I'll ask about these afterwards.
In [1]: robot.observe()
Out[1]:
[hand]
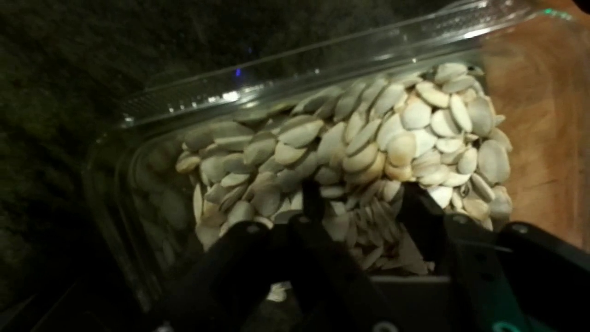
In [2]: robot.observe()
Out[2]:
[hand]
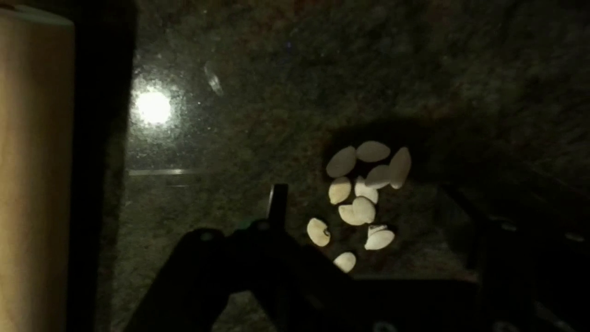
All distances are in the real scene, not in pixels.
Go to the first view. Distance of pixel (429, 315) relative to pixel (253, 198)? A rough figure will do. 4 inches
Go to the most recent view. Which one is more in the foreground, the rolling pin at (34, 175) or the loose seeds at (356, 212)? the rolling pin
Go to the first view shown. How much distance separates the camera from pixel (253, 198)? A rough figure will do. 6 inches
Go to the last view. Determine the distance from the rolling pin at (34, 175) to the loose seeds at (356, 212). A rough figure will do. 7 inches
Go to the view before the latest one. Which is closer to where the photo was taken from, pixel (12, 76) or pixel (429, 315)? pixel (429, 315)
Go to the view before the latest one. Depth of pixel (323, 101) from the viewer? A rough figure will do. 6 inches
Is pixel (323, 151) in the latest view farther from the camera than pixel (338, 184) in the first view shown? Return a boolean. true
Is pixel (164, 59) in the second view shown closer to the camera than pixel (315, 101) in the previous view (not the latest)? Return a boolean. false
